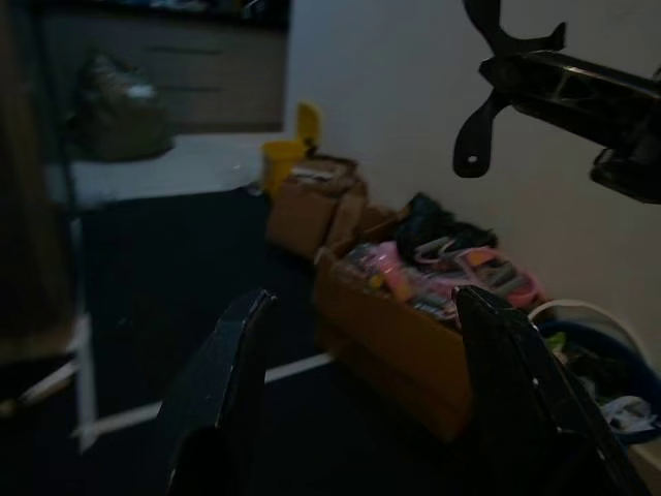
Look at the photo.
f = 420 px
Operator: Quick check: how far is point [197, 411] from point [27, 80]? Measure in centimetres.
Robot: 119.1
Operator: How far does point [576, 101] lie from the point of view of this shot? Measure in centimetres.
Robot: 19.3
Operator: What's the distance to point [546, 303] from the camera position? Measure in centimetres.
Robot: 101.7
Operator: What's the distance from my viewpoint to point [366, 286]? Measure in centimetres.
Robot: 100.6
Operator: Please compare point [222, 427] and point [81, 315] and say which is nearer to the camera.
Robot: point [222, 427]
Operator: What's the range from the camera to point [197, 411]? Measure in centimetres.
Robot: 6.6
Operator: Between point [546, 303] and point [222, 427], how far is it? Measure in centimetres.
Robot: 109.5
